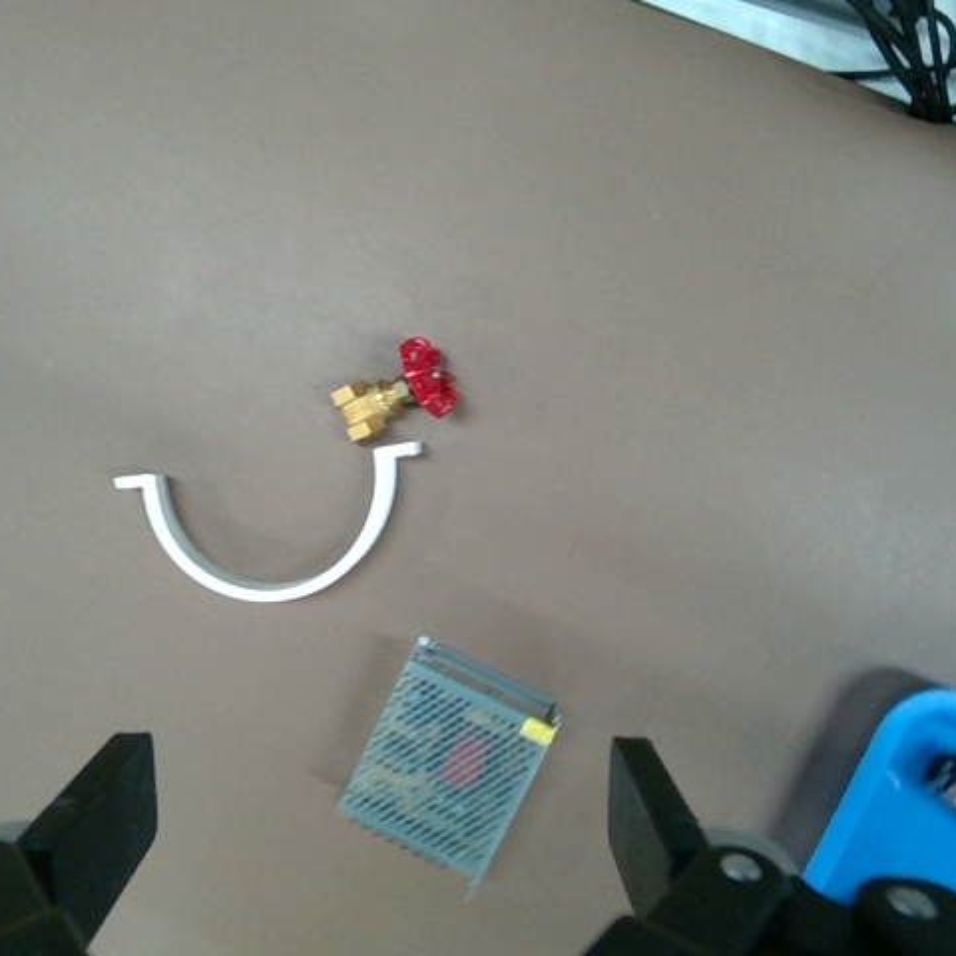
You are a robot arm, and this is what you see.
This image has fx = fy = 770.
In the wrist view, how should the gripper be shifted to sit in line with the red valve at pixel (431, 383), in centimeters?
right: 1.0, up: 9.7
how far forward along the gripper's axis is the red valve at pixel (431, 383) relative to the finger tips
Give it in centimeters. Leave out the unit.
30.2
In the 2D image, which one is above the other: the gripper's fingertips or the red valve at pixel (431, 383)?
the red valve at pixel (431, 383)
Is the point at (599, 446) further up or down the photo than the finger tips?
up
